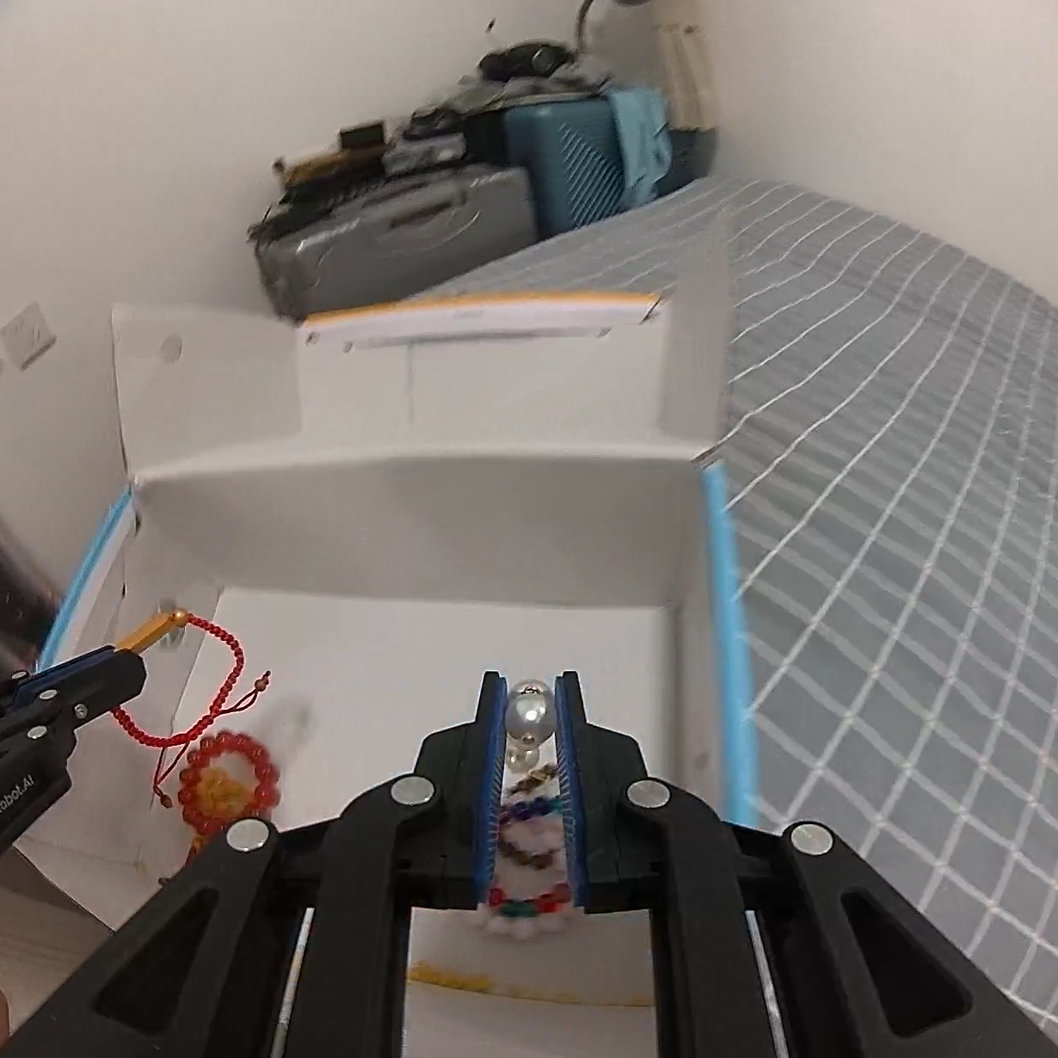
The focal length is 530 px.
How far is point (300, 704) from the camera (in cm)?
29.1
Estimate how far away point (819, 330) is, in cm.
53.8
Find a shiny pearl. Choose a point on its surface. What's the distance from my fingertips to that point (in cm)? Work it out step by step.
Where the fingertips would meet: at (541, 707), depth ≈ 12.9 cm
Shiny pearl: at (528, 720), depth ≈ 11.6 cm
Forward = object depth − fingertip depth = 11.6 − 12.9 = -1.3 cm
Right of the fingertips ≈ -0.3 cm
Down from the fingertips ≈ -0.1 cm
Distance = √(forward² + right² + down²) = √((-1.3)² + (-0.3)² + (-0.1)²) = 1.3 cm
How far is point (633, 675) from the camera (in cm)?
28.3
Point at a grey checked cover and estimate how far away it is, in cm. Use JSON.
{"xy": [973, 499], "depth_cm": 35.1}
